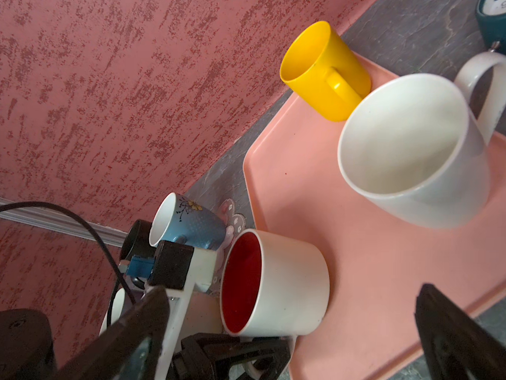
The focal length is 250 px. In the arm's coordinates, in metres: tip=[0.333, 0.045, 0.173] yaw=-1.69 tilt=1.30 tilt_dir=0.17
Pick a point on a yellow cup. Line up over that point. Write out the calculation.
Yellow cup: at (324, 72)
Where the gripper would land: (451, 340)
Offset right in the image: about -0.008 m
Offset up in the image: about 0.225 m
Image right, in the arm's axes = (cos(yaw), sin(yaw)) = (cos(-1.69), sin(-1.69)) = (-0.119, -0.993)
Image up, in the arm's axes = (-sin(yaw), cos(yaw)) = (0.993, -0.119)
Move = offset right * image right + offset up * image up = -0.008 * (-0.119, -0.993) + 0.225 * (0.993, -0.119) = (0.224, -0.019) m
Target = tip + move = (0.333, 0.045) + (0.224, -0.019) = (0.557, 0.026) m
Length of the move = sqrt(0.224^2 + (-0.019)^2) = 0.225 m
Already lined up (within 0.02 m)? 0.225 >= 0.02, so no
